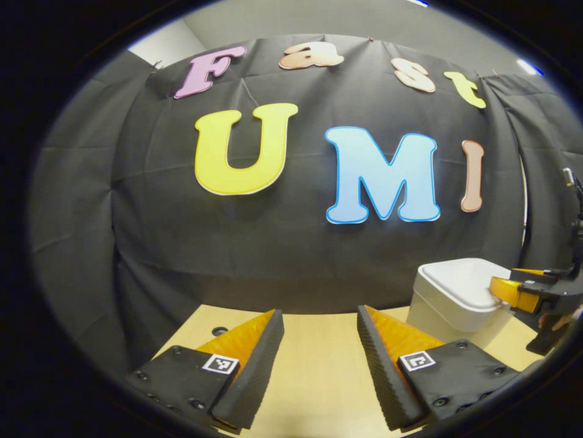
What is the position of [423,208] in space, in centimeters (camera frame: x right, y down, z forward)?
(42.1, -4.1, 52.1)

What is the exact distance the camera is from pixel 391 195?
529 mm

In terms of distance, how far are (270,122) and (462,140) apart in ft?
2.381

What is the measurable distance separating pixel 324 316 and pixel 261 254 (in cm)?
32.9

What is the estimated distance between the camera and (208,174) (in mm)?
566

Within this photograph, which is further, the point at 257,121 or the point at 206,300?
the point at 206,300

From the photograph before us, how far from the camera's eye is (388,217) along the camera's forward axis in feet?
1.772

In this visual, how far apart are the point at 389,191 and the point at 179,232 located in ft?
2.322

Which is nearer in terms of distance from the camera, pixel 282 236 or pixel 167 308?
pixel 282 236

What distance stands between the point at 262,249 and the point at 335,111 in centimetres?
54.0

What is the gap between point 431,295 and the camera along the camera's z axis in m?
0.278

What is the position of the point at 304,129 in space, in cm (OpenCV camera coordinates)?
(3.3, -31.0, 53.5)

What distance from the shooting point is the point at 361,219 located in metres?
0.546

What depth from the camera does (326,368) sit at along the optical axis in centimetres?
34.7

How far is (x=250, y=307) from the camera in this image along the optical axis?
62.2 cm

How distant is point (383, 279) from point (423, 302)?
26.6 cm

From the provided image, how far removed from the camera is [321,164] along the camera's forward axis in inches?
21.37

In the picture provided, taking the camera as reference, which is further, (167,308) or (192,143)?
(167,308)

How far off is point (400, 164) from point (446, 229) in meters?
0.315

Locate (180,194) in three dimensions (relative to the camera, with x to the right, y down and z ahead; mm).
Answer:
(-382, -94, 587)

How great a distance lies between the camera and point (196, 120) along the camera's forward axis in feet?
1.823
